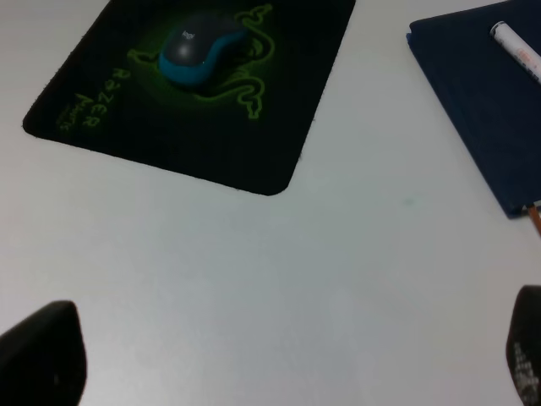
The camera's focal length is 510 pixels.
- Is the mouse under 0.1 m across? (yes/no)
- yes
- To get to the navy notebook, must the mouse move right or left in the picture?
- right
